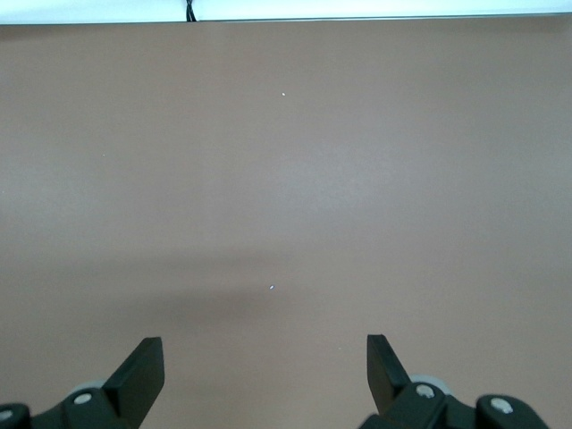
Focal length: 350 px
The spot at [349, 41] is at a depth of 62 cm.
The segment joining the spot at [349, 41] and the spot at [246, 61] has a length of 19 cm.
Between the spot at [15, 346] and the spot at [264, 96], the distance is 62 cm.
From the spot at [298, 214] to the spot at [533, 378] it is 53 cm.
The distance between the lens and the spot at [264, 96] is 62 cm.
The spot at [15, 346] appears at a camera distance of 61 cm.
In this image, the depth of the spot at [298, 214] is roughly 63 cm.
